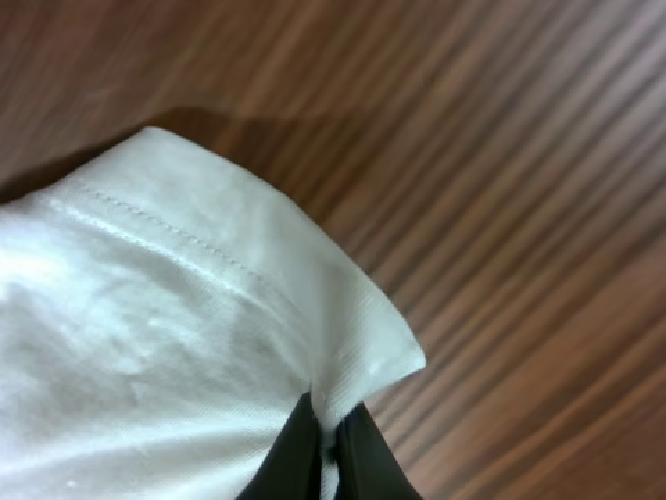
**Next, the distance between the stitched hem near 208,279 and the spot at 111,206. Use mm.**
31 millimeters

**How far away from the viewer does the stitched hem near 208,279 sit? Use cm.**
12.1 centimeters

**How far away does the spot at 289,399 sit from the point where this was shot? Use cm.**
13.1 centimeters

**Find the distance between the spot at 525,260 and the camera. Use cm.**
12.0 centimeters

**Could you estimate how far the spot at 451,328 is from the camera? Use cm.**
12.8 centimeters

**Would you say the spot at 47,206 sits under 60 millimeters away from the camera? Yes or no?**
no

